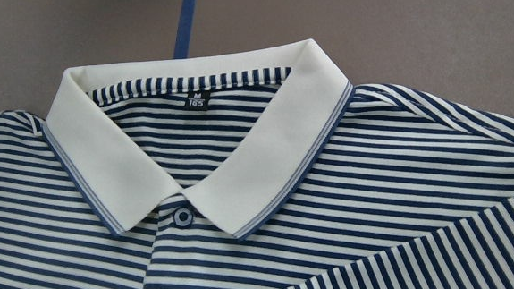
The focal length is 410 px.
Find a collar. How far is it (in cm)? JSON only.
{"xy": [119, 179], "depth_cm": 24.1}
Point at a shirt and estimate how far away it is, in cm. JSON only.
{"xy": [246, 199], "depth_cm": 22.6}
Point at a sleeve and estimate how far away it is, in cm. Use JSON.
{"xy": [475, 284], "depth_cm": 19.6}
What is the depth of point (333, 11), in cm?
27.3
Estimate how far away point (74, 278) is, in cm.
23.1
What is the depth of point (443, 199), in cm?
21.4
